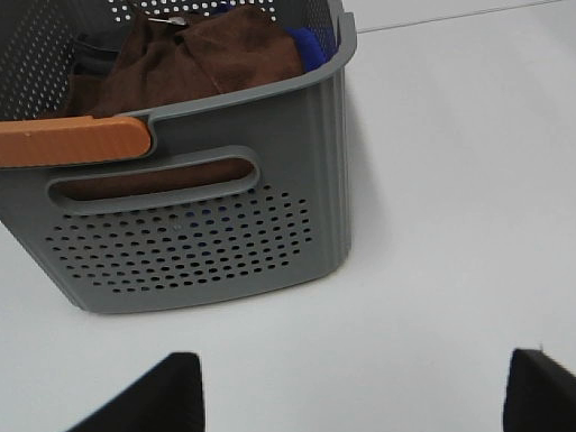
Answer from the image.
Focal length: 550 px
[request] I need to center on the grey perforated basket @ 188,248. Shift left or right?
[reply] Left
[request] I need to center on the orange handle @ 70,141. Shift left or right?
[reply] Left
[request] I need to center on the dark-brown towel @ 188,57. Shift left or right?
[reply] Left
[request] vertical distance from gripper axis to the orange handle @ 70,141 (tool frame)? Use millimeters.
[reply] 20 millimeters up
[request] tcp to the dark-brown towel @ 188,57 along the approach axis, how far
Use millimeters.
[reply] 384 millimeters
